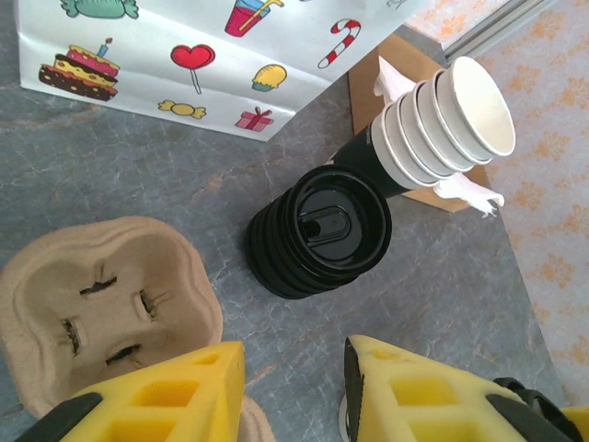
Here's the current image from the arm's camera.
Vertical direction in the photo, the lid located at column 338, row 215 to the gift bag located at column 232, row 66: up.
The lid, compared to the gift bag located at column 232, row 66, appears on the right side in the image.
